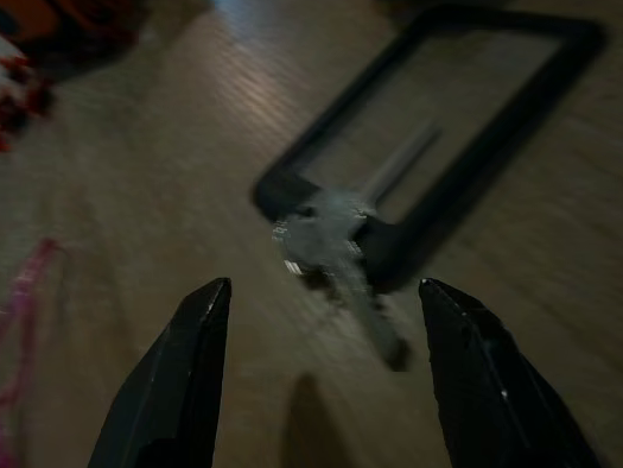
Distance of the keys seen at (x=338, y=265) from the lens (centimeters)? 13.5 centimetres
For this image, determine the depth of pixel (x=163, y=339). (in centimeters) 8.1 centimetres
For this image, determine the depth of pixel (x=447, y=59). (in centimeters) 16.9 centimetres
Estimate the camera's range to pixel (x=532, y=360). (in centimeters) 10.7 centimetres
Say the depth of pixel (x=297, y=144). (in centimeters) 17.7 centimetres
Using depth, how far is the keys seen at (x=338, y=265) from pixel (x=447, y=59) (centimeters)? 8.8 centimetres
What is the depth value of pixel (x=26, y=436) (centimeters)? 16.2 centimetres
